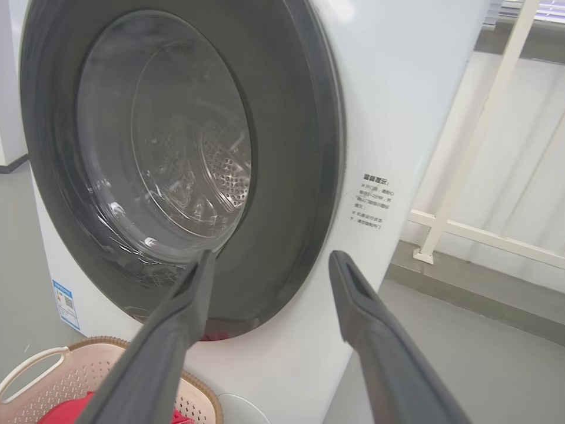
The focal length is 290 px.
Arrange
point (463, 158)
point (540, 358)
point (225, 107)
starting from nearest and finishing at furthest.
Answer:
1. point (225, 107)
2. point (540, 358)
3. point (463, 158)

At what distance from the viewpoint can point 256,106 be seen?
0.273 metres

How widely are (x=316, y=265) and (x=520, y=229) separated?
1164 mm

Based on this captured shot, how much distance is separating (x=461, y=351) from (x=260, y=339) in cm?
75.0

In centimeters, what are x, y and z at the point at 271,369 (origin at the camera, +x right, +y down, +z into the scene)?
(-1.6, 21.7, 38.4)

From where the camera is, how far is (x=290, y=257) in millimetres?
278

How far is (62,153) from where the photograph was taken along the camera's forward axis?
41.7cm

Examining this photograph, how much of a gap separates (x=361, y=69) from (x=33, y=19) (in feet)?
1.343

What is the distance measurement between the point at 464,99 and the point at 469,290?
2.204 feet

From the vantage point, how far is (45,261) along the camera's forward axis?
0.831 metres

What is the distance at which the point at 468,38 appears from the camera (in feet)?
0.728

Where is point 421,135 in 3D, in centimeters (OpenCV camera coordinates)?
(11.2, -6.2, 24.9)

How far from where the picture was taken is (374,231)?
28.2 centimetres

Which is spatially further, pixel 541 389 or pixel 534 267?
pixel 534 267

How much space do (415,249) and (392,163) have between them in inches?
42.11

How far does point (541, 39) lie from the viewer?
3.228ft

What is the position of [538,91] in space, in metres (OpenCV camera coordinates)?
(0.846, -0.397, 1.019)

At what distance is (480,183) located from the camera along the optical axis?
3.750 feet

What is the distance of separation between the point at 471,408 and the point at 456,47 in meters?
0.771

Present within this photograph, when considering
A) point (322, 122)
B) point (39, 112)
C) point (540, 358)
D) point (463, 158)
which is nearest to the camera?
point (322, 122)

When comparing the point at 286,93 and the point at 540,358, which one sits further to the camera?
the point at 540,358

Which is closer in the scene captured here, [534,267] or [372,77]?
[372,77]

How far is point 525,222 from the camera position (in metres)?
1.107
